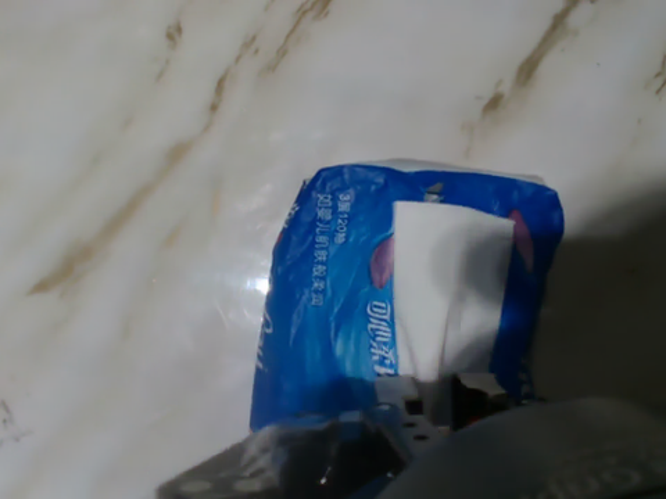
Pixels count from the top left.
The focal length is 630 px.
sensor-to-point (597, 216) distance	260 mm.
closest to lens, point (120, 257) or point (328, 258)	Point (328, 258).
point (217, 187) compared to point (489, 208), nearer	Point (489, 208).
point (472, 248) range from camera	208 mm.
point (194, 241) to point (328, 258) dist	73 mm.
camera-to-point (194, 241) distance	271 mm.
